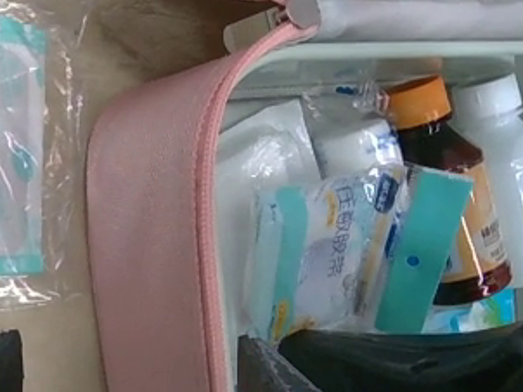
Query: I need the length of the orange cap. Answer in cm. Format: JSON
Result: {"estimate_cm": 2.6}
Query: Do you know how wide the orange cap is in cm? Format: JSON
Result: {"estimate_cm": 1.8}
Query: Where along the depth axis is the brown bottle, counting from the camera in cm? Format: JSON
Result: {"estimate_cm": 29.6}
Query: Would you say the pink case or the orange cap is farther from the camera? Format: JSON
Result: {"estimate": "orange cap"}
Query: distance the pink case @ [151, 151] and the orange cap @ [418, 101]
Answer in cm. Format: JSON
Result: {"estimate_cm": 14.2}
